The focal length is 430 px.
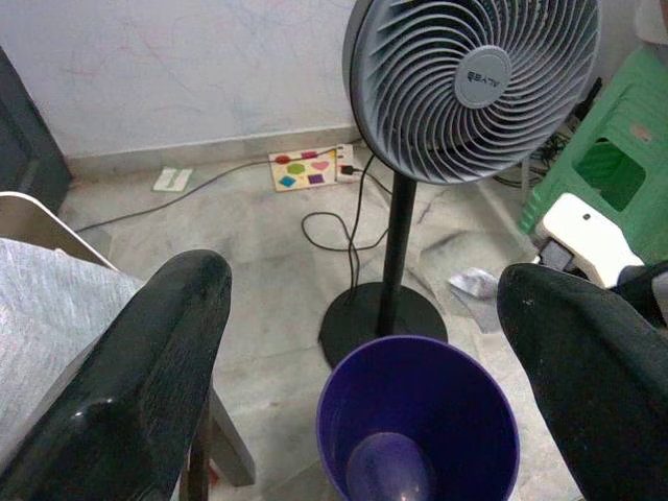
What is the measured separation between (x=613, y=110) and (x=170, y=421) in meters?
1.101

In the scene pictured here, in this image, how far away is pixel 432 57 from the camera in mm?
414

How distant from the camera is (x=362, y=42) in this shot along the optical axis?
39.9 cm

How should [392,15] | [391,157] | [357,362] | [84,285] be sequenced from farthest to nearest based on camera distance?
1. [357,362]
2. [391,157]
3. [392,15]
4. [84,285]

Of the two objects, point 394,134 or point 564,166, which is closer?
point 394,134

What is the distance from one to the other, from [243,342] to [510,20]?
0.782 metres

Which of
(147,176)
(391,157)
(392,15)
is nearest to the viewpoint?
(392,15)

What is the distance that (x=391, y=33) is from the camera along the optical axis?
0.396 metres

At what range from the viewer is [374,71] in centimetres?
41.3

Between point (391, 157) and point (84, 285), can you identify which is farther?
point (391, 157)

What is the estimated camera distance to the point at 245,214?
119.4 centimetres

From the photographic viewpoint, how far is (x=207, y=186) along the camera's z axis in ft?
4.145

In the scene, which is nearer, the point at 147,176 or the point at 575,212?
the point at 575,212

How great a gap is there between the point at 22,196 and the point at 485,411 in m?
0.615

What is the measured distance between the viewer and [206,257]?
0.313 ft

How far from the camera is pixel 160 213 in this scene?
1.186m

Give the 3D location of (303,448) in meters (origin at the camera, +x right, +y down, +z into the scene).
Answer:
(-0.060, 0.385, 0.812)

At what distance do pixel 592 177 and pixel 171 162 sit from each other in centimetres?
116.8

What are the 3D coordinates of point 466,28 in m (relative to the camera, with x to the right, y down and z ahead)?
(0.126, -0.210, 0.403)

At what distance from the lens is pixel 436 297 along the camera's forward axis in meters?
1.029

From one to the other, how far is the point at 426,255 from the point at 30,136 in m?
1.058

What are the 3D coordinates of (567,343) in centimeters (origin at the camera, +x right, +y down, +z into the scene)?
(4.2, 1.7, 7.6)

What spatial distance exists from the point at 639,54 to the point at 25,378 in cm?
108.6
